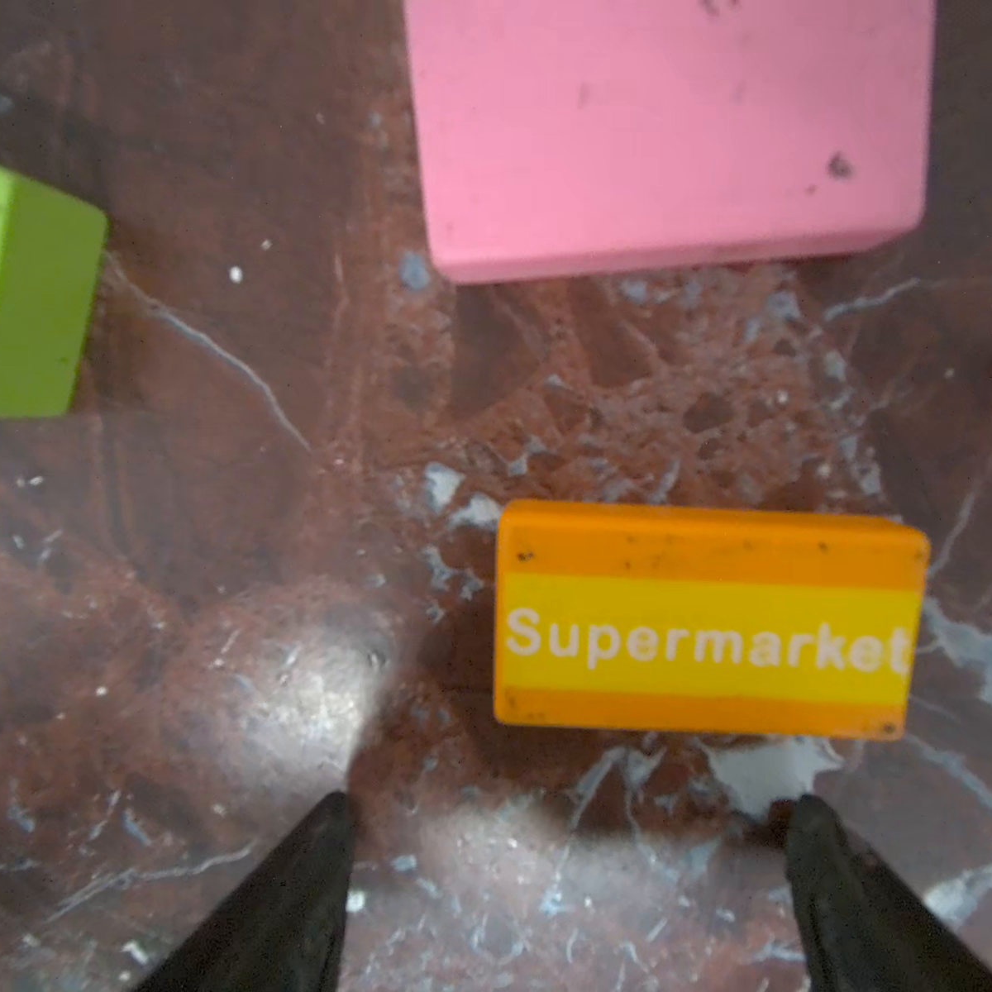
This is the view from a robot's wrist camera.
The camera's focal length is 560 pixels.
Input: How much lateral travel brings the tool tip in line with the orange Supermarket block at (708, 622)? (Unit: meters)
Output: Roughly 0.021 meters right.
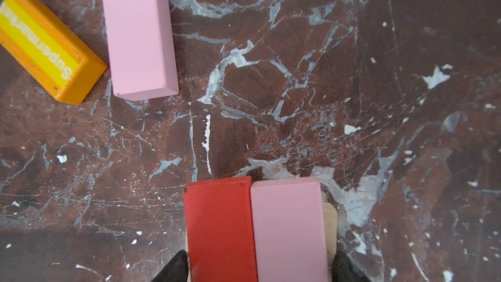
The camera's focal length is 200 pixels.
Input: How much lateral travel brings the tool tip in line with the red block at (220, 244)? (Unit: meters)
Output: Roughly 0.015 meters left.
